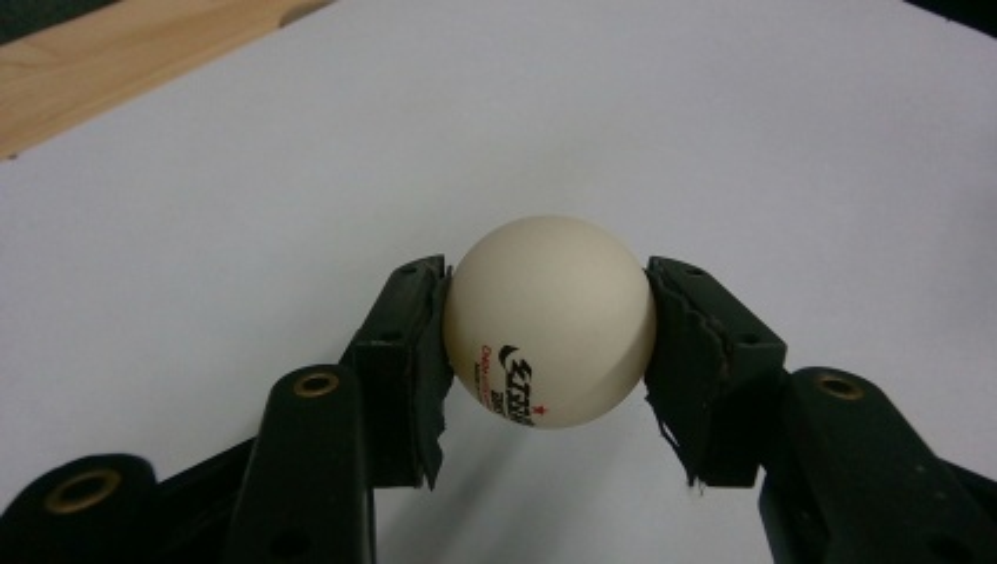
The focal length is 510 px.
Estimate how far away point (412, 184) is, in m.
0.191
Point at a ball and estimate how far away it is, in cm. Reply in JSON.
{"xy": [549, 309], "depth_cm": 6.6}
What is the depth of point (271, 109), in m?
0.203
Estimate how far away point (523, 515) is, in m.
0.133
